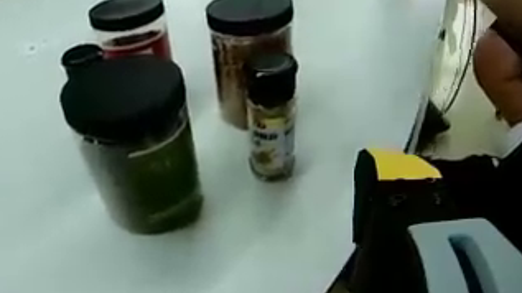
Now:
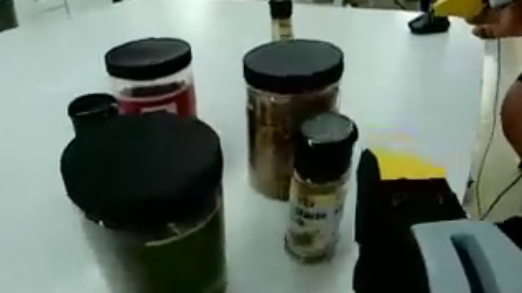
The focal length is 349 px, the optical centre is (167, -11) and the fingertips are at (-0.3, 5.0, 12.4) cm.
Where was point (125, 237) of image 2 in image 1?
[114, 152]
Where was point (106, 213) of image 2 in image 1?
[97, 131]
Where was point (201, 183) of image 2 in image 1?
[169, 104]
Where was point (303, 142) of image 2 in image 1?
[253, 74]
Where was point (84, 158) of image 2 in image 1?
[78, 94]
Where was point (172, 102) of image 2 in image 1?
[149, 48]
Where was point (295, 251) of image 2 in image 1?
[258, 169]
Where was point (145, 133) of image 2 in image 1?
[125, 71]
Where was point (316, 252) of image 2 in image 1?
[275, 170]
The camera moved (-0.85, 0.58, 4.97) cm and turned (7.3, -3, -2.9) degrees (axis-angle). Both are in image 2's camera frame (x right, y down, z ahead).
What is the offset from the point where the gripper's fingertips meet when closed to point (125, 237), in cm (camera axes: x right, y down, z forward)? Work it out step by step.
In image 1: (114, 152)
Lens distortion: too large to triangulate
Estimated depth ≈ 13.0 cm
Right of the camera ≈ -1.9 cm
Down from the camera ≈ 11.5 cm
Offset = (right, down, depth) - fingertips = (-1.9, 11.5, 13.0) - (-0.3, 5.0, 12.4) = (-1.6, 6.5, 0.6) cm
Between the fingers? no
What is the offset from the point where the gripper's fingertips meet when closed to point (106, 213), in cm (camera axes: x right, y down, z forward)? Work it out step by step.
In image 1: (97, 131)
Lens distortion: too large to triangulate
Estimated depth ≈ 13.0 cm
Right of the camera ≈ -2.7 cm
Down from the camera ≈ 9.9 cm
Offset = (right, down, depth) - fingertips = (-2.7, 9.9, 13.0) - (-0.3, 5.0, 12.4) = (-2.4, 4.9, 0.6) cm
Between the fingers? no
